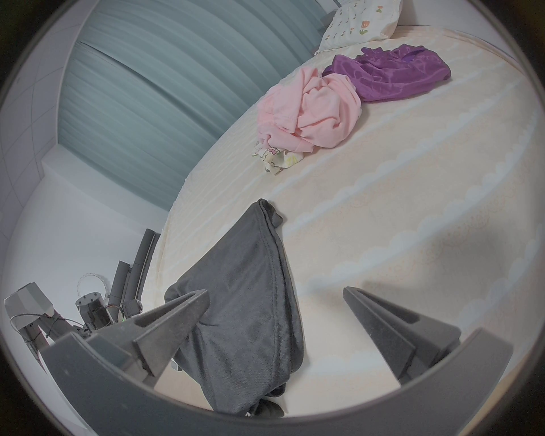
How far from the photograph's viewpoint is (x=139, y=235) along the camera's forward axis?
185.9 cm

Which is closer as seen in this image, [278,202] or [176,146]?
[278,202]

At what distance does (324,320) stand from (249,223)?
0.544ft

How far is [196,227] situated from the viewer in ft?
1.45

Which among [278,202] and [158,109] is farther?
[158,109]

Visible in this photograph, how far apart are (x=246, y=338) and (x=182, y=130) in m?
1.88

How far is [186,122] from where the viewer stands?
1260 mm

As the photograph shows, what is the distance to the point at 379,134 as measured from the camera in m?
0.15

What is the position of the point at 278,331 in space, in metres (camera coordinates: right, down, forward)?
(0.006, 0.112, 0.124)

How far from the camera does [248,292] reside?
0.17 metres

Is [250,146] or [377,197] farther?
[250,146]

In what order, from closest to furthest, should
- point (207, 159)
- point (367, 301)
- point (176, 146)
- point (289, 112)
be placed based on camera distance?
point (367, 301), point (289, 112), point (207, 159), point (176, 146)

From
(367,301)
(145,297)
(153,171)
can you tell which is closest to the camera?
(367,301)

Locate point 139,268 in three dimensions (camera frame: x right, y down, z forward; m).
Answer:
(-1.931, 0.736, 1.631)

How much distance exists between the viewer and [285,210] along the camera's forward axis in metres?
0.21

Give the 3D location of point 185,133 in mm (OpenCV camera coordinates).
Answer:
(-967, -947, 1351)

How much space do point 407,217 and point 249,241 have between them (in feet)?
0.63

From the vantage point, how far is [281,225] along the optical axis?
0.665 ft

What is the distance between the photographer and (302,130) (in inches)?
7.71

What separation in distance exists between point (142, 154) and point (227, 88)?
54.51 inches

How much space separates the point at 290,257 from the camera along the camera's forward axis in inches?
6.66

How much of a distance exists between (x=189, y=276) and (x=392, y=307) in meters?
0.33

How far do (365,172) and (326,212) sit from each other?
0.219 ft
